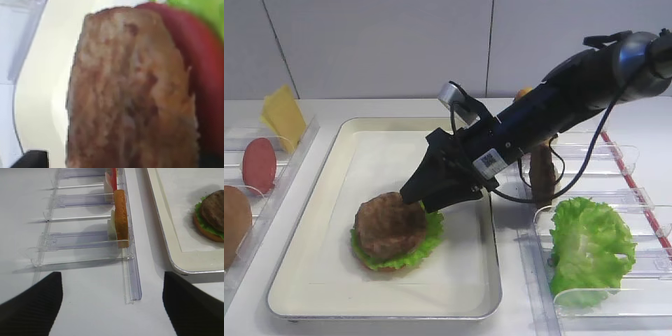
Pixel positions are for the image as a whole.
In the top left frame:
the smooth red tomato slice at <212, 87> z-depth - 13 cm
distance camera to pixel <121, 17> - 14 cm
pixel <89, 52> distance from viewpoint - 15 cm
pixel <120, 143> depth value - 13 cm
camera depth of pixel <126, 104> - 13 cm
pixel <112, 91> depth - 14 cm
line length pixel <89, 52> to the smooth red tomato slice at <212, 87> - 5 cm
